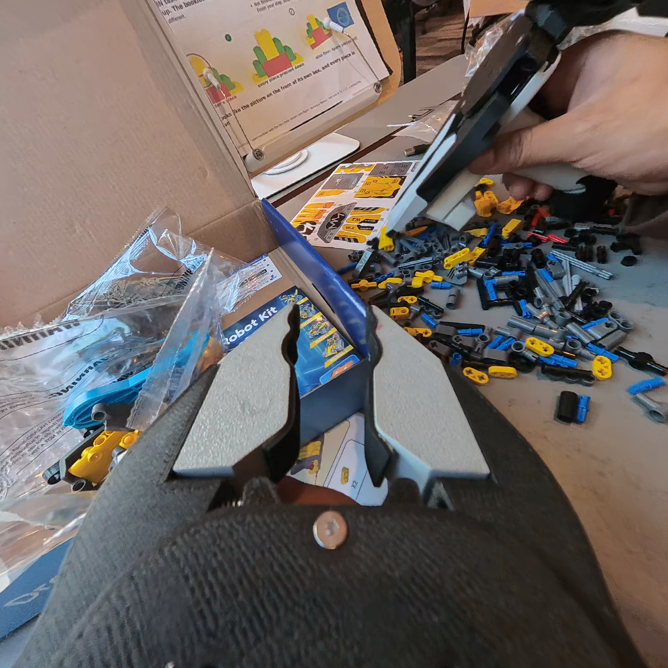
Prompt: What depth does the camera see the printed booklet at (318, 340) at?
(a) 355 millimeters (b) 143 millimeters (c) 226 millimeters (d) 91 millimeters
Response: (c) 226 millimeters

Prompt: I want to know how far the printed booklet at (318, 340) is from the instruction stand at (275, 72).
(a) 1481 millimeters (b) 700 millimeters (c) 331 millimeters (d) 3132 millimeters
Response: (c) 331 millimeters

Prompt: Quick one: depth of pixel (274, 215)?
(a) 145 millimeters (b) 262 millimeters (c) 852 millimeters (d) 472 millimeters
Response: (b) 262 millimeters

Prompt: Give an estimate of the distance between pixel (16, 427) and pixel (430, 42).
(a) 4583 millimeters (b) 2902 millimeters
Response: (a) 4583 millimeters

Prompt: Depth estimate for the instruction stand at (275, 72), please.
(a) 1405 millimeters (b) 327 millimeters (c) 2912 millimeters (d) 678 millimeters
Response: (b) 327 millimeters

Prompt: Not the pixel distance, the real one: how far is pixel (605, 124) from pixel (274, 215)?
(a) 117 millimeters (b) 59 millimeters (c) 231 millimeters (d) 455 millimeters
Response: (c) 231 millimeters

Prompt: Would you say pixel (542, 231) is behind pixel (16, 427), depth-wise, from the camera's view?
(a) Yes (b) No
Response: (a) Yes

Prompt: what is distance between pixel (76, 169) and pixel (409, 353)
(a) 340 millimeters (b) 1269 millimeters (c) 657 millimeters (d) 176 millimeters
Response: (a) 340 millimeters

